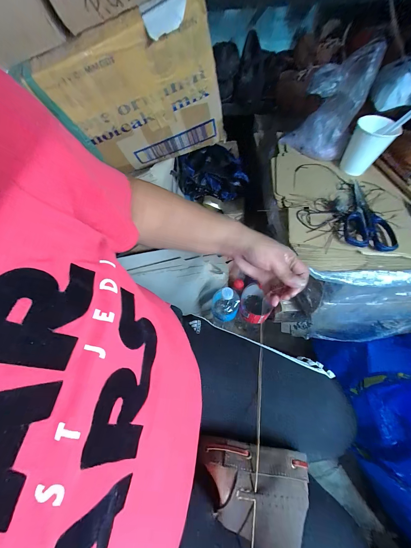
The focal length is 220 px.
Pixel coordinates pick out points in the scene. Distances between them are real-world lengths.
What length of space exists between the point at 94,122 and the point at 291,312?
1.970 ft

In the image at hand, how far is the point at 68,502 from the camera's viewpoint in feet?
0.354

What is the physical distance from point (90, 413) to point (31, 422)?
0.087ft

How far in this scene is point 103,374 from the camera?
0.447 ft

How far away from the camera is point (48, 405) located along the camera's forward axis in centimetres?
11.7

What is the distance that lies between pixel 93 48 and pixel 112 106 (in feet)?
0.204

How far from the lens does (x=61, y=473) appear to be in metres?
0.109

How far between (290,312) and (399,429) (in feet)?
0.983

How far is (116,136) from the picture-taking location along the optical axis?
0.374 meters

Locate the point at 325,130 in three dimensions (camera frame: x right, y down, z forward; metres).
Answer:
(0.243, -0.292, 0.446)

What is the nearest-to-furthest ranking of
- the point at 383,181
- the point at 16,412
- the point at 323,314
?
the point at 16,412 < the point at 383,181 < the point at 323,314

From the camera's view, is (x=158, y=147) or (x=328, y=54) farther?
(x=328, y=54)

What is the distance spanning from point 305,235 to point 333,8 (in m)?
0.715

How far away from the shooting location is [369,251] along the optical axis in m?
0.370

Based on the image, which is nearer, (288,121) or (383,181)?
(383,181)

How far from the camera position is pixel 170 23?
0.833ft

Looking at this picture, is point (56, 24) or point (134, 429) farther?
point (56, 24)

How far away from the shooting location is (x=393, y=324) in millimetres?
492

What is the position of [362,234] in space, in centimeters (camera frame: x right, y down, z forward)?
(27.2, -6.9, 38.1)

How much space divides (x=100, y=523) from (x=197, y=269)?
1.730 ft

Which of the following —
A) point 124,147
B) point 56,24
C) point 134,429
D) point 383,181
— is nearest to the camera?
point 134,429

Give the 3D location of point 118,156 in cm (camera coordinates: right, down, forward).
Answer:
(-16.3, -22.0, 41.0)

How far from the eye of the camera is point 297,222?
402 mm
